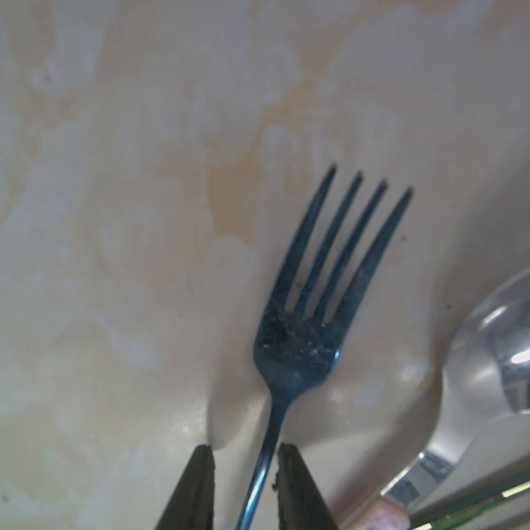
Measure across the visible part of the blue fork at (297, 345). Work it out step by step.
True span ≈ 2.4 cm
Opposite edges: (258, 328), (335, 363)
Span in the image = √((335 - 258)² + (363 - 328)²) = 85 px
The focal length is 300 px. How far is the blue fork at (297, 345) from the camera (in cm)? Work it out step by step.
Depth = focal length · true span / span in the image = 300 · 2.4 / 85 = 8.5 cm
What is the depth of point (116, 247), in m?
0.082
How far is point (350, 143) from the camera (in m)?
0.069
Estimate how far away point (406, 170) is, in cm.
7.0
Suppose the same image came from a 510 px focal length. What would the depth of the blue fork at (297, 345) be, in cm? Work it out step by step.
Depth = focal length · true span / span in the image = 510 · 2.4 / 85 = 14.4 cm
